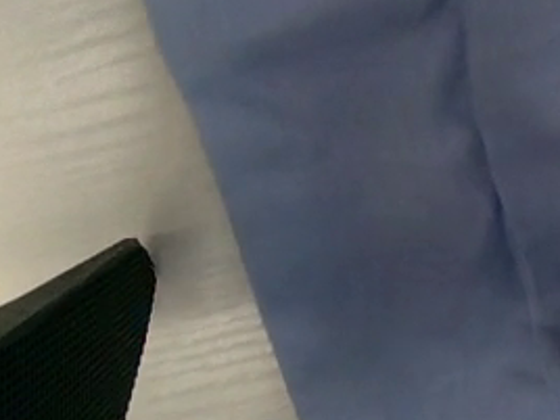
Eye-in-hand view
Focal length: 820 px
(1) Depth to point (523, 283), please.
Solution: Approximately 148 mm.
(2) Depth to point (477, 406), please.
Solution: Approximately 159 mm.
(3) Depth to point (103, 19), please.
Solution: Approximately 142 mm.
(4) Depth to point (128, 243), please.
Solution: Approximately 148 mm.
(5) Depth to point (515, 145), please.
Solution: Approximately 139 mm.
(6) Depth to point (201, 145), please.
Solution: Approximately 147 mm.
